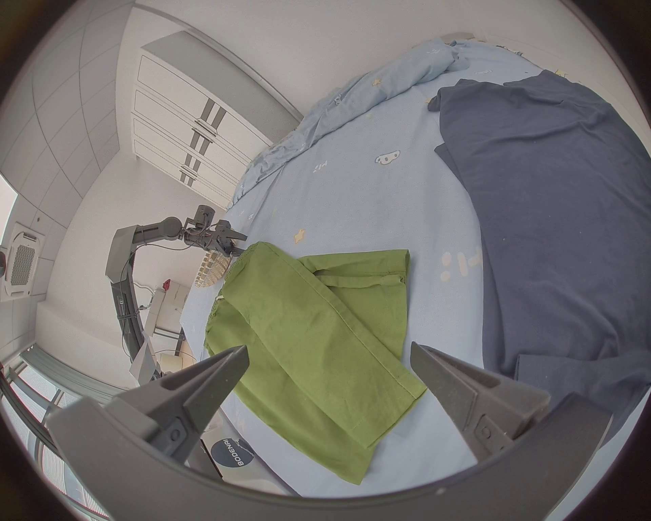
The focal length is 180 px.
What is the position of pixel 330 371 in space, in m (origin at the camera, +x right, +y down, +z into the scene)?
(0.006, 0.119, 0.171)

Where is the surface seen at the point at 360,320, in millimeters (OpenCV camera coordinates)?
(41, 68, 193)

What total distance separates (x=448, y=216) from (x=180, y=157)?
2.443 meters

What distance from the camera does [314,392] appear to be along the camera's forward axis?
165 millimetres

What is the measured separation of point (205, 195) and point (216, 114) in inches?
54.52

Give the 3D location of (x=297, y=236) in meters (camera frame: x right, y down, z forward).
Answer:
(-0.059, -0.052, 0.374)

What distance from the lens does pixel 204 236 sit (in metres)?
0.432

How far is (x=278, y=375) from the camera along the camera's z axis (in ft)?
0.736

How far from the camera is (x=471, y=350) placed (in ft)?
0.373

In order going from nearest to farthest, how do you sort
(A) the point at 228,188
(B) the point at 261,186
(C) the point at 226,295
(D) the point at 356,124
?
(C) the point at 226,295, (D) the point at 356,124, (B) the point at 261,186, (A) the point at 228,188

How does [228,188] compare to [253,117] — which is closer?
[253,117]

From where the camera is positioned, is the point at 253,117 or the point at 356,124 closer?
the point at 356,124

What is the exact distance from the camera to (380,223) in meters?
0.242

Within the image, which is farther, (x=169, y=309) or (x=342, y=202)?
(x=169, y=309)

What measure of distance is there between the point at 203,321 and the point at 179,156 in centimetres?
199.6

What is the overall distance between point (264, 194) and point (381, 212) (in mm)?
591

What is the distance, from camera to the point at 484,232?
0.137 metres

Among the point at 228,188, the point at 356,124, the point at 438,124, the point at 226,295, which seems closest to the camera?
the point at 438,124

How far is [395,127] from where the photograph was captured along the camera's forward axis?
0.321 m

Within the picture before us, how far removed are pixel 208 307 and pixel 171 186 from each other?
2.450 meters

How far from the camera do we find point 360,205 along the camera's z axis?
28.6 centimetres

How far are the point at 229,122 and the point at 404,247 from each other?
1632mm

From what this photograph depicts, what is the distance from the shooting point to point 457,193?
17.9cm
